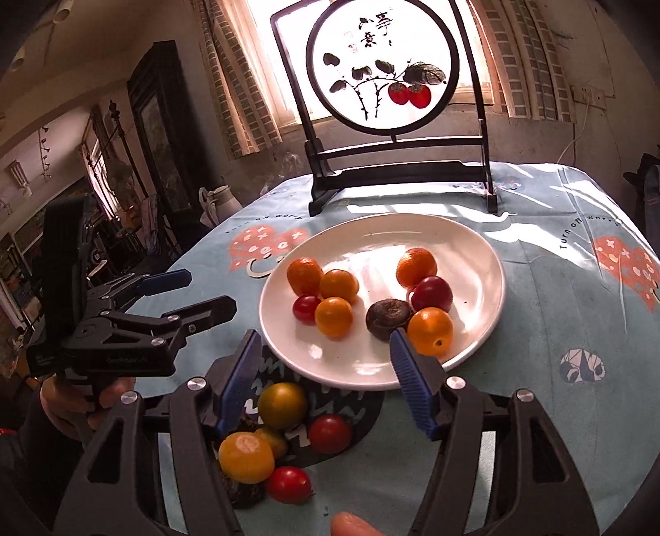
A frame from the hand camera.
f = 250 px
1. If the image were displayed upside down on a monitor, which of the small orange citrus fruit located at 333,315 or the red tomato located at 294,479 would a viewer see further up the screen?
The red tomato.
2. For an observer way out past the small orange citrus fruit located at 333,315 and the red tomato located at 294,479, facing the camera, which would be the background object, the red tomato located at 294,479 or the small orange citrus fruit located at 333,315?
The red tomato.
